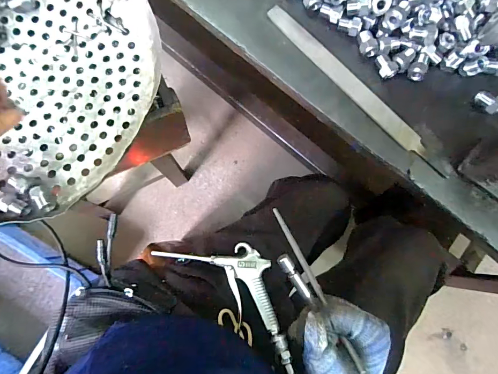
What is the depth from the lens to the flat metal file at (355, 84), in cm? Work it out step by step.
Edges: (267, 16), (452, 170)
Physical span across the line of sight ≈ 30.4 cm
Span in the image = √((452 - 267)² + (170 - 16)²) = 241 px
Focal length ≈ 330 px
Depth = focal length × physical span / span in the image = 330 × 30.4 / 241 = 41.6 cm
